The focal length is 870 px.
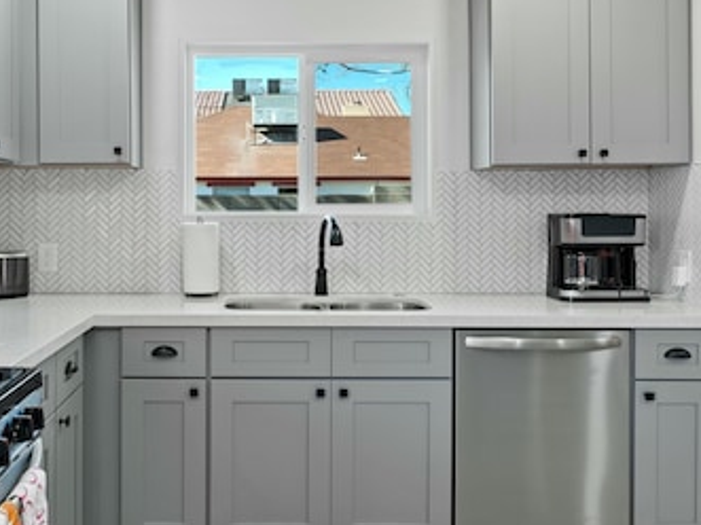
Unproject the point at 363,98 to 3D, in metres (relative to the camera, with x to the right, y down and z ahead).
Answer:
(0.05, -0.72, 3.79)

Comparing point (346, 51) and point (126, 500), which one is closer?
point (126, 500)

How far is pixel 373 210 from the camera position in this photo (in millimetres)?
3813

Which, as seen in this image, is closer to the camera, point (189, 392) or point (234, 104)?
point (189, 392)

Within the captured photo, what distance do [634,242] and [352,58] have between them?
1.38 metres

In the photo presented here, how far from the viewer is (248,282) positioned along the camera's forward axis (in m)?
3.71

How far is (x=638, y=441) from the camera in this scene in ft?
10.4

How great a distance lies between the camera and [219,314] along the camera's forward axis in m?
3.03

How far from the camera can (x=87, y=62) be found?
3.27m

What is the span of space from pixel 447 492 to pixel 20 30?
2309 millimetres

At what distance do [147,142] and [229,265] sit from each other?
0.63 m

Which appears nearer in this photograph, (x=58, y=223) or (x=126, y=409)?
(x=126, y=409)

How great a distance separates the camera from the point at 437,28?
12.2 ft

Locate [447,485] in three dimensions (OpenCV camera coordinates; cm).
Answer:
(33, 77, 312)

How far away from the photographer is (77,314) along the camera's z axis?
291 centimetres

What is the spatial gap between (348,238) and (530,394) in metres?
1.05

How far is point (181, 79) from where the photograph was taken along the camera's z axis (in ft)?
11.9

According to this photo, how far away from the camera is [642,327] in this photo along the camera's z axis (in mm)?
3123

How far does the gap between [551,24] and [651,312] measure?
1.16 meters

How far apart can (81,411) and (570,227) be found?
6.44ft

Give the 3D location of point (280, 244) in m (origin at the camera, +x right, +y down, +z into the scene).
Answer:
(-0.30, -0.08, 3.71)
